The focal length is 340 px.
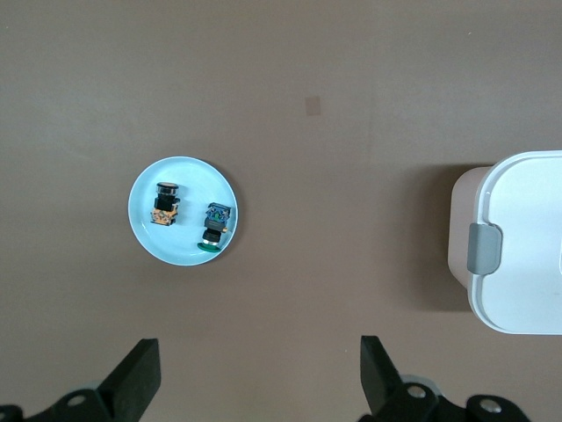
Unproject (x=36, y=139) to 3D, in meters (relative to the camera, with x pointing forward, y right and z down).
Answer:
(0.572, -0.420, -0.128)

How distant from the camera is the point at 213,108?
553 mm

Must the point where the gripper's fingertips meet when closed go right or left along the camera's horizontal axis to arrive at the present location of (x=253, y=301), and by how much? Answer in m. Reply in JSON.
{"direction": "left", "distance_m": 0.044}

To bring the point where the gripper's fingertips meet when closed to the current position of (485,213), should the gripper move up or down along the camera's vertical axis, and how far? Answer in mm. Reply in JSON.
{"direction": "up", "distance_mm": 64}

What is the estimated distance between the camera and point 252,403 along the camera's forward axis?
0.644 meters

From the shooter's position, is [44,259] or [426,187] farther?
[44,259]

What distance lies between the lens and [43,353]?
25.26 inches

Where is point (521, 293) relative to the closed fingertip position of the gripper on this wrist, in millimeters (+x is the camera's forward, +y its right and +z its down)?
(262, 310, 37)

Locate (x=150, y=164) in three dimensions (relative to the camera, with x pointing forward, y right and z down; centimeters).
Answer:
(57.4, -22.6, -8.4)

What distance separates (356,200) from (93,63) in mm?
484

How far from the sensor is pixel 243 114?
553 mm

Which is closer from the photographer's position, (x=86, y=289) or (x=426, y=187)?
(x=426, y=187)

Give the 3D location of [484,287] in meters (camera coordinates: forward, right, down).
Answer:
(0.428, 0.254, 0.093)

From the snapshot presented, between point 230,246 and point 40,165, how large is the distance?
1.162 feet

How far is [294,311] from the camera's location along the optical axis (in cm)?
60.8

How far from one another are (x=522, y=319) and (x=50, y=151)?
758 millimetres

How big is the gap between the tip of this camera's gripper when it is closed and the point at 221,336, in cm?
49.6

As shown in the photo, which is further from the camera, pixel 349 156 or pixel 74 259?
pixel 74 259

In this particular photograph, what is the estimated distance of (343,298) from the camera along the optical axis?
23.64 inches

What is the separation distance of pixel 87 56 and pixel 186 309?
0.455 meters

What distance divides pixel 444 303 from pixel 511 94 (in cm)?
36.0

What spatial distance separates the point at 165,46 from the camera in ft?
1.767

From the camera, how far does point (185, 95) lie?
0.551m

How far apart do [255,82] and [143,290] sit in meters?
0.412

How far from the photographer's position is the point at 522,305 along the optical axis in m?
0.429
